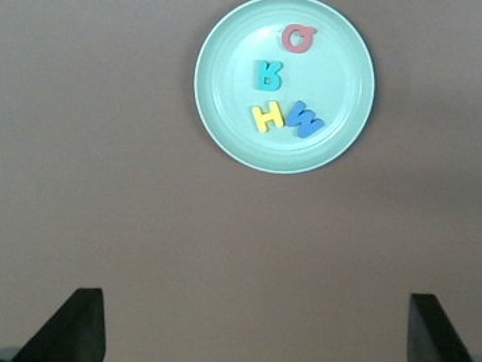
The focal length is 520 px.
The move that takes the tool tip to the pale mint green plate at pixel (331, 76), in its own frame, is 6 cm to the right, 8 cm up and 44 cm forward.
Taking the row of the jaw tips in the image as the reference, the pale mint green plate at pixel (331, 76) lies above it.
